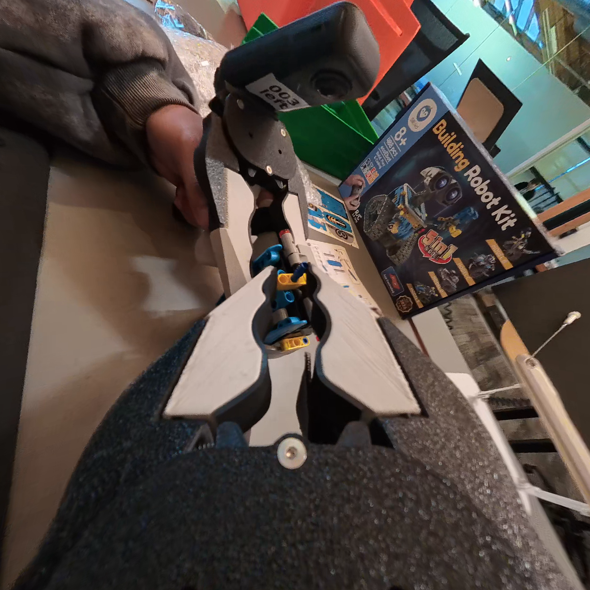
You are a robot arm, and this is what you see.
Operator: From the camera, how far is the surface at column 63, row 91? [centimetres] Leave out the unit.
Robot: 17.9
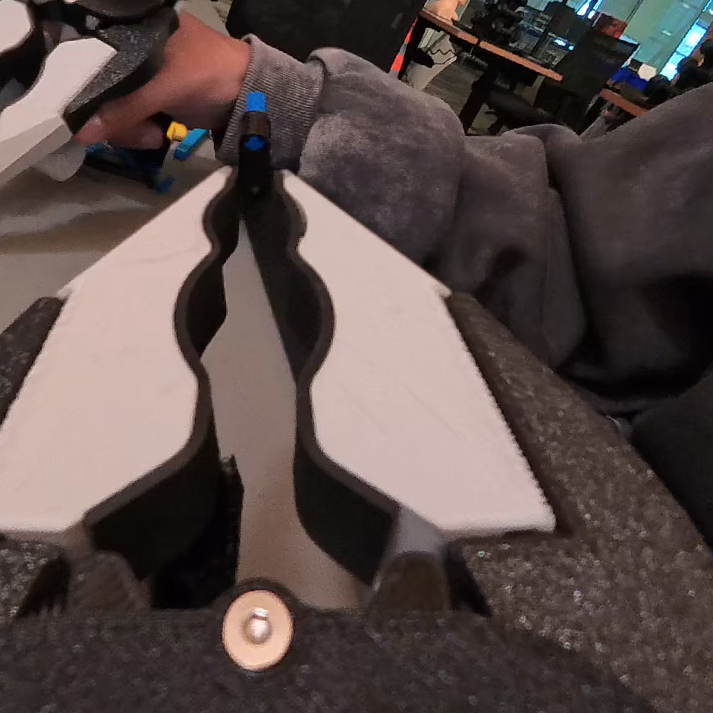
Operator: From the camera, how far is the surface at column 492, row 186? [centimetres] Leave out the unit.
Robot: 39.7
